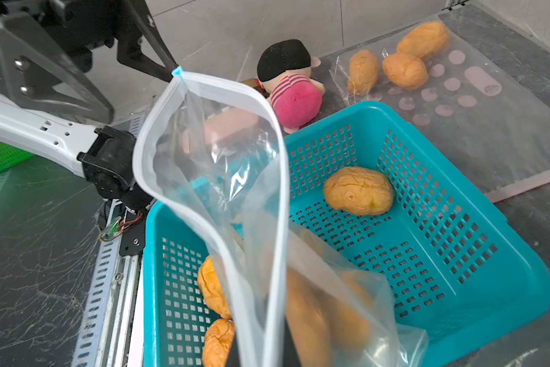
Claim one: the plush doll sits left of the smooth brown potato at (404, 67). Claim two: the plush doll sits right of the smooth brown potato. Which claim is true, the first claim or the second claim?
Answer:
the first claim
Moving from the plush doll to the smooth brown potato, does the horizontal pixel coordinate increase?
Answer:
yes
